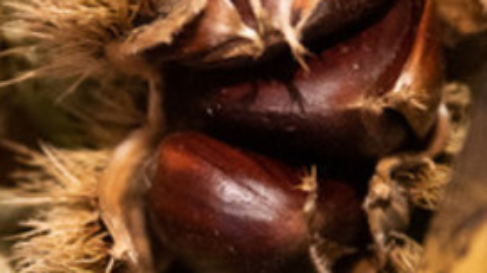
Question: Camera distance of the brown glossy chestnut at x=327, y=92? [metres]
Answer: 0.215 metres

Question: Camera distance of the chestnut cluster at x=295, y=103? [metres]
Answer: 0.216 metres

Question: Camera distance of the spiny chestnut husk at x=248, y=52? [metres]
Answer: 0.212 metres

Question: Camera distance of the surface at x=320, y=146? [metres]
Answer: 0.219 metres

